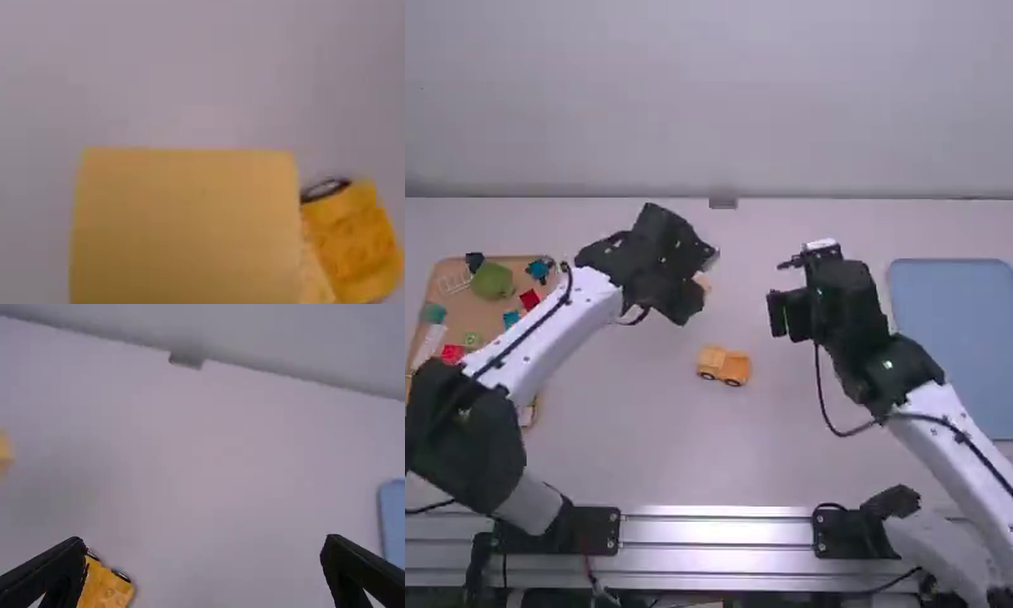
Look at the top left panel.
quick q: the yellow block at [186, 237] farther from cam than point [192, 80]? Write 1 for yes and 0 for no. 0
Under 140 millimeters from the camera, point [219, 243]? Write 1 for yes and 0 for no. 1
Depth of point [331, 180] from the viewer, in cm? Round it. 28
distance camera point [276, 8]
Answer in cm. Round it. 28
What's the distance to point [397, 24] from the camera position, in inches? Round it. 12
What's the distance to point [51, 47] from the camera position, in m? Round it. 0.26
